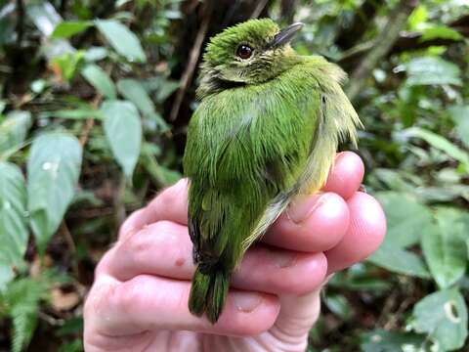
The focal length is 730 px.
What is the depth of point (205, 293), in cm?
21.2
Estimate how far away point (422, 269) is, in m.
0.268
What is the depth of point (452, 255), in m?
0.259
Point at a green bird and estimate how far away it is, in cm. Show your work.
Position in the image: (254, 145)
Edge pixels: (198, 315), (295, 24)
Size in pixels = sqrt((295 - 198)**2 + (315 - 24)**2) = 307 px
True size ~ 9.0 cm
Distance from the camera = focal length * true size / size in pixels = 730 * 9.0 / 307 = 21.4 cm
